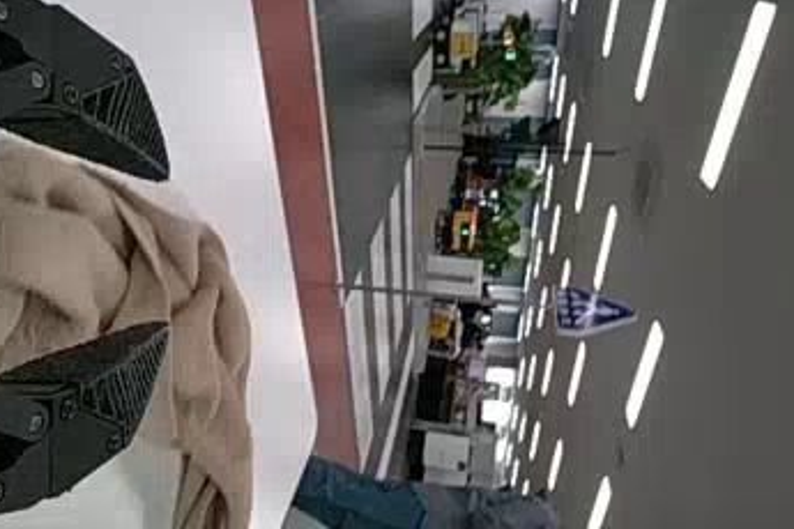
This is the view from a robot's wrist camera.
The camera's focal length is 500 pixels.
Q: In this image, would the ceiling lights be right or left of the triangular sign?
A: right
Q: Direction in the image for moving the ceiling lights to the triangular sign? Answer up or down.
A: down
